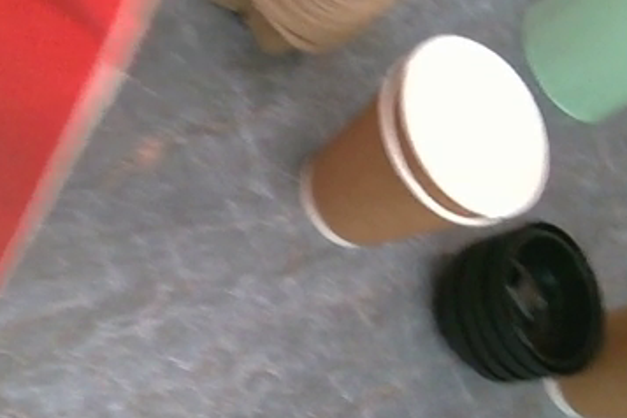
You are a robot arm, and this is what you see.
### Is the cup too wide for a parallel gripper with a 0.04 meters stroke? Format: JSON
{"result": true}

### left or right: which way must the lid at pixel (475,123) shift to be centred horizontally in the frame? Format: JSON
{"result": "left"}

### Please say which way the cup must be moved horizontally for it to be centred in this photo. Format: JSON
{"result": "left"}

